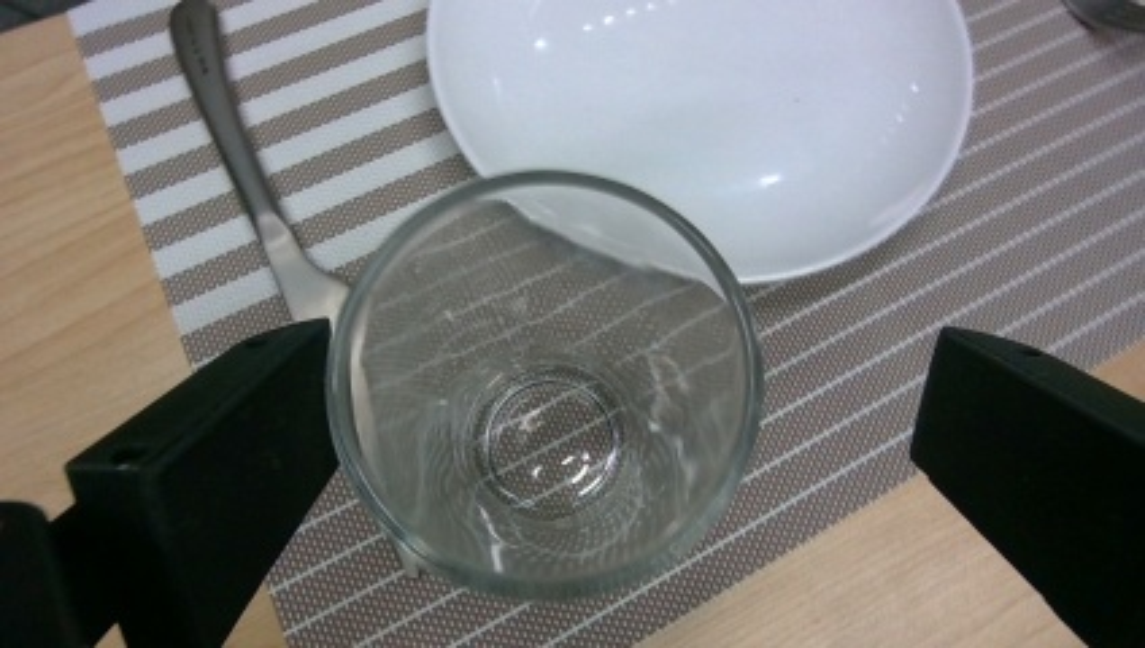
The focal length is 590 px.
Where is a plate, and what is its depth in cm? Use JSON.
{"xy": [773, 112], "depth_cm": 22.1}
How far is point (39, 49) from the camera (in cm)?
22.4
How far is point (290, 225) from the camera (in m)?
0.206
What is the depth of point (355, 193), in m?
0.210
